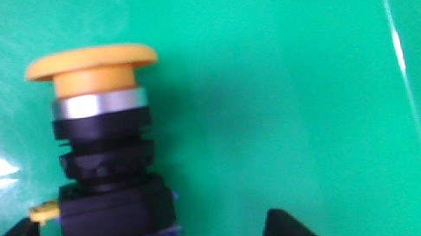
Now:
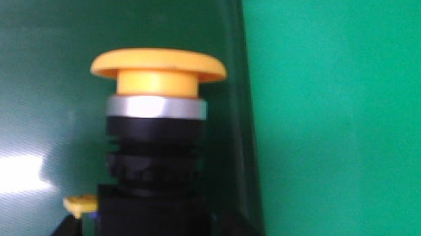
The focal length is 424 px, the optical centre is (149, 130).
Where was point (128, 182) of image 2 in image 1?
moved
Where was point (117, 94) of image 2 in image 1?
moved
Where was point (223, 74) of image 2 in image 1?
moved
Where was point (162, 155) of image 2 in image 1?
moved
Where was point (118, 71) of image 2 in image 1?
moved
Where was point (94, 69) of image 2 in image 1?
moved
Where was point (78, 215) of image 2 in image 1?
on the gripper
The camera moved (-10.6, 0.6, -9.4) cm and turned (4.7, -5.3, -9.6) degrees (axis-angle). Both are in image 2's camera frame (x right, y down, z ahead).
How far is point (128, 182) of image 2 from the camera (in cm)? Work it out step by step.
Match in image 1: it moved, so can't triangulate
Estimated depth ≈ 10.7 cm
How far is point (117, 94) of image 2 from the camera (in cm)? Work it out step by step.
Match in image 1: it moved, so can't triangulate
Estimated depth ≈ 11.1 cm
